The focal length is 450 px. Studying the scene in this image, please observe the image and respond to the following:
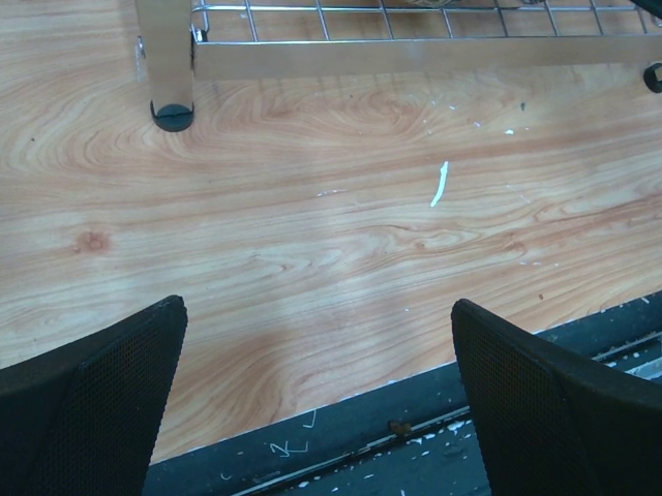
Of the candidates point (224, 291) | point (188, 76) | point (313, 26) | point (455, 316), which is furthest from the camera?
point (313, 26)

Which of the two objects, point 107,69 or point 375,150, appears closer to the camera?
point 107,69

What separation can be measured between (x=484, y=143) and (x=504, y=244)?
2.78 inches

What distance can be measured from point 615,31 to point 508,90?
0.425 feet

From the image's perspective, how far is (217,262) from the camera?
0.790 ft

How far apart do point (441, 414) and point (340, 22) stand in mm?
259

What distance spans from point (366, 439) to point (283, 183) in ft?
0.526

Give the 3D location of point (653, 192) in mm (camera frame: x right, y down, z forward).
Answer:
(248, -43, 348)

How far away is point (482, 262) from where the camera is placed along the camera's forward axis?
11.46 inches

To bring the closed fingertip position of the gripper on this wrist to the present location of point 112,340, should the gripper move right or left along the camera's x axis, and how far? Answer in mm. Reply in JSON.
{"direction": "left", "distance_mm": 46}

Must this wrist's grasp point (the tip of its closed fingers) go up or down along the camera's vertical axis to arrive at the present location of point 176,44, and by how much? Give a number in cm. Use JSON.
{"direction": "up", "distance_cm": 10.4}

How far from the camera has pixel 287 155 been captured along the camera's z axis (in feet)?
0.864

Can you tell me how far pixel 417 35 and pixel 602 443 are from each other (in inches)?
11.58

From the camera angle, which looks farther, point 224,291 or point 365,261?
point 365,261

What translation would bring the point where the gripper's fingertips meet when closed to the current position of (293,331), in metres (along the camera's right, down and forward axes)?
(-0.016, 0.026, 0.098)

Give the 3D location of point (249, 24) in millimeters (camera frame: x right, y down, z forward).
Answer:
(-49, -135, 269)

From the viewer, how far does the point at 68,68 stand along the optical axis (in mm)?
235

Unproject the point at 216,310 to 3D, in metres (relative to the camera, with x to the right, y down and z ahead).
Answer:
(-0.061, 0.033, 0.237)

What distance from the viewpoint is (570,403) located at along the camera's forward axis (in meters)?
0.080

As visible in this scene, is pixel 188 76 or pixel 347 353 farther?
pixel 347 353

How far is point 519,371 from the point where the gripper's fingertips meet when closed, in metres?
0.068

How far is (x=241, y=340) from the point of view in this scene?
9.36 inches

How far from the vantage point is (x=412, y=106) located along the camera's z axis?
0.295m

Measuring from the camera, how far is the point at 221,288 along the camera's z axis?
9.42 inches

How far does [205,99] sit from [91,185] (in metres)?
0.079

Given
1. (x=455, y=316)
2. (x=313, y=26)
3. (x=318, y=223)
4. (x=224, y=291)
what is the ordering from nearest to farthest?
(x=455, y=316)
(x=224, y=291)
(x=318, y=223)
(x=313, y=26)

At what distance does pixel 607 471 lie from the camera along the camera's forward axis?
2.76 inches
